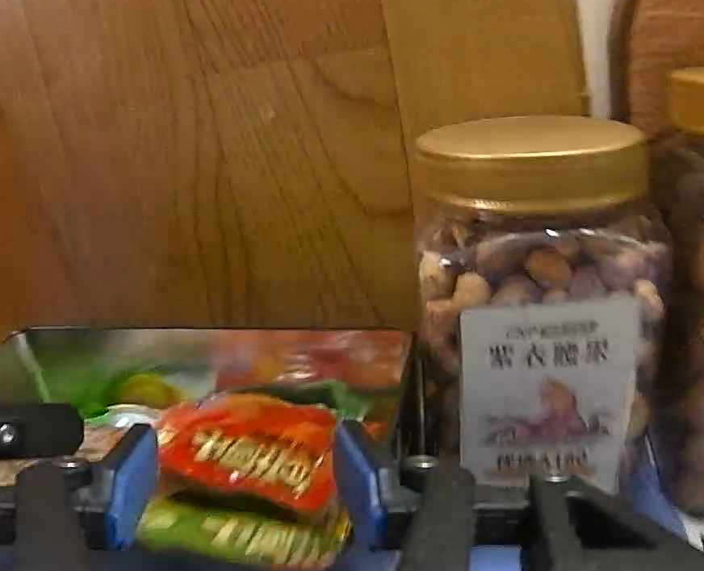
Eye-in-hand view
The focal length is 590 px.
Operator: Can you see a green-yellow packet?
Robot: Yes
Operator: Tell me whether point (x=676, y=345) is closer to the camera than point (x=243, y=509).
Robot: No
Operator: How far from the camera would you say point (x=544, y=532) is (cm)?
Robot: 7.7
